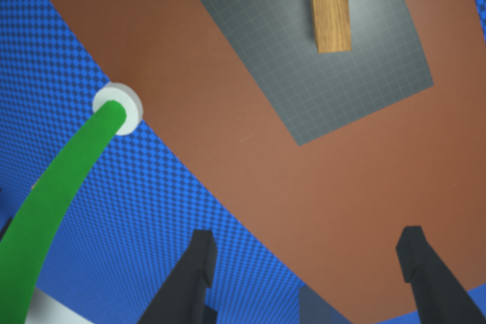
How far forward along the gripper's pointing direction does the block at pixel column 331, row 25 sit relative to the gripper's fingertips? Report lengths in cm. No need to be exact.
27 centimetres
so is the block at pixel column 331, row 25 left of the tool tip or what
No
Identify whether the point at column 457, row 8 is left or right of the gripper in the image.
Right
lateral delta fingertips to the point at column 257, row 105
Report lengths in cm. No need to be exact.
Left by 6 centimetres
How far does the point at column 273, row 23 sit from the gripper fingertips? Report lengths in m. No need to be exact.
0.32 metres
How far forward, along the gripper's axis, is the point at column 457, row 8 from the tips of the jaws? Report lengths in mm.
321 millimetres
